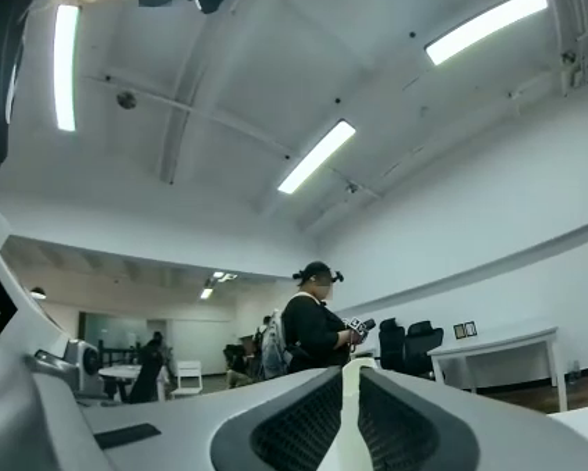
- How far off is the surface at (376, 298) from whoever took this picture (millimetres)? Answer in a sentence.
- Relative to the camera, the surface at (376, 298) sits at a depth of 2899 mm.
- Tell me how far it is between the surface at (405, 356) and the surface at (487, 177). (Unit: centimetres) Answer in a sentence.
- The estimated distance from the surface at (487, 177) to the surface at (405, 356) is 240 cm.
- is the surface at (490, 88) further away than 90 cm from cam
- yes
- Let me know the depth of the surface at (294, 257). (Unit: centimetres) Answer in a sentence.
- The depth of the surface at (294, 257) is 389 cm.
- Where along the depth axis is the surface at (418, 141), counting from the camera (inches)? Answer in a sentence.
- The camera sees the surface at (418, 141) at a depth of 95 in.
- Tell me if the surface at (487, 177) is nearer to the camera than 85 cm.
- no
